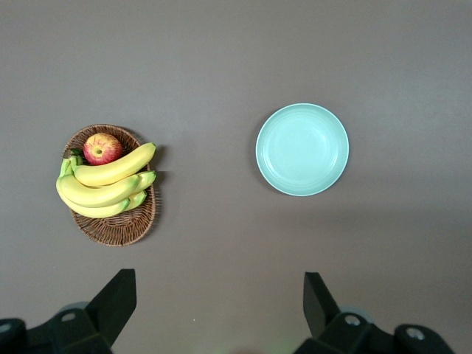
Q: Is the apple @ 102,147 small enough across to fit a 5 cm opening? (Y/N)
A: N
Q: How wide is the plate @ 302,145 from the gripper's point of view?
A: 19.7 cm
